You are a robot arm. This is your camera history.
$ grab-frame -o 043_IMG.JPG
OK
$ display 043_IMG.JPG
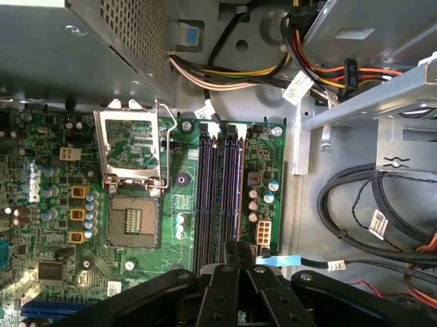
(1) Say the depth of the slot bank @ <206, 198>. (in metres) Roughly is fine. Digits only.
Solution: 0.21
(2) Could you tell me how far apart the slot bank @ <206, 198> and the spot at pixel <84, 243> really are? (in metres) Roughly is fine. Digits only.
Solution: 0.11
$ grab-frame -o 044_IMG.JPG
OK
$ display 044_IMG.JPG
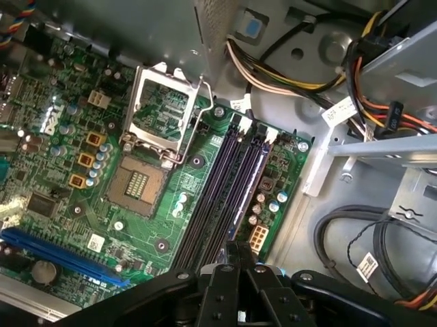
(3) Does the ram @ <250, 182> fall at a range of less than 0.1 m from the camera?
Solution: No
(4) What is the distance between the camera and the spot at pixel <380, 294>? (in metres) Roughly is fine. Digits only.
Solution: 0.22
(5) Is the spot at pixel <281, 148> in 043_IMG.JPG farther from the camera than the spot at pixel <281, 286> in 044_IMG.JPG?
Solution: Yes
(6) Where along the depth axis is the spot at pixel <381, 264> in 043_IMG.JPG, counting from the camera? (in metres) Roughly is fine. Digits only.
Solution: 0.20
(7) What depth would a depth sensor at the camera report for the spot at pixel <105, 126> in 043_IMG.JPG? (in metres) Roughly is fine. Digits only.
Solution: 0.20
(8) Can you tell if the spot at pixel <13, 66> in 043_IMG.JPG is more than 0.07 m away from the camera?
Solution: Yes
